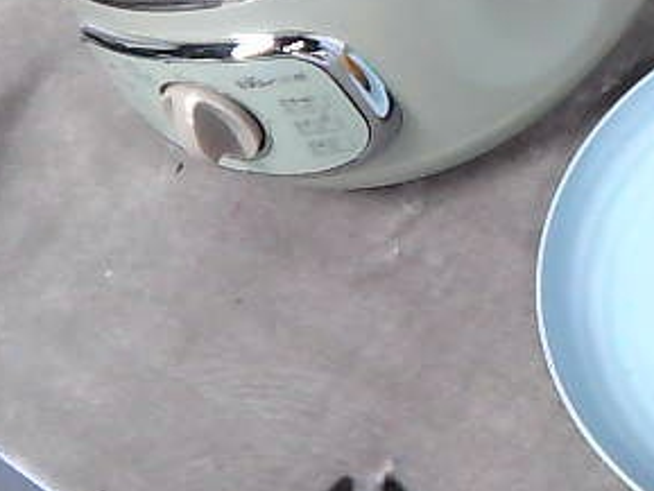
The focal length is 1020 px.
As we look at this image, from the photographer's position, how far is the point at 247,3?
0.322 m

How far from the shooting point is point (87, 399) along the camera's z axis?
0.450 metres

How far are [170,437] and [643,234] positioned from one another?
0.676ft

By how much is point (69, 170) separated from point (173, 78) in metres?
0.182

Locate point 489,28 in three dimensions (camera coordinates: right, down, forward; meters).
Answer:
(0.054, -0.071, 0.338)

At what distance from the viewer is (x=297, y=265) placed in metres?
0.433

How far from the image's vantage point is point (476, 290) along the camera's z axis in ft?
1.282

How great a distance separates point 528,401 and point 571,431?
0.019 metres

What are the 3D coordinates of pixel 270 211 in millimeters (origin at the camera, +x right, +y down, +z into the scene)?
(-25, -15, 452)

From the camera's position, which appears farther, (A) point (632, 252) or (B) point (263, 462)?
(B) point (263, 462)

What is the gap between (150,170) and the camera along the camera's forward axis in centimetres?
49.4

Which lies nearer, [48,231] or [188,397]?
[188,397]

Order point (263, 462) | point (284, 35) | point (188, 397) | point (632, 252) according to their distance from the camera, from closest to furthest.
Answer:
point (284, 35)
point (632, 252)
point (263, 462)
point (188, 397)

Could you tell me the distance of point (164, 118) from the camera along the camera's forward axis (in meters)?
0.376

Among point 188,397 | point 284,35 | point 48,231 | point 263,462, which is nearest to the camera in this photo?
point 284,35

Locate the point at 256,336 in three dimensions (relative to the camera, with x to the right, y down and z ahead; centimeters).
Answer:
(-2.9, 3.8, 42.6)

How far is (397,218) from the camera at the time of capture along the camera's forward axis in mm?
422

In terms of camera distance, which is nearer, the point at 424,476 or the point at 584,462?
the point at 584,462

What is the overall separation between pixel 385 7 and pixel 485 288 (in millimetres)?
121

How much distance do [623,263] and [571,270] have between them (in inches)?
0.74

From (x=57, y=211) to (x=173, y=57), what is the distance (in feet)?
0.612

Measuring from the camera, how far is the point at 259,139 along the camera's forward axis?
0.364 metres

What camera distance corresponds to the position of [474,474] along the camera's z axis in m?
0.359
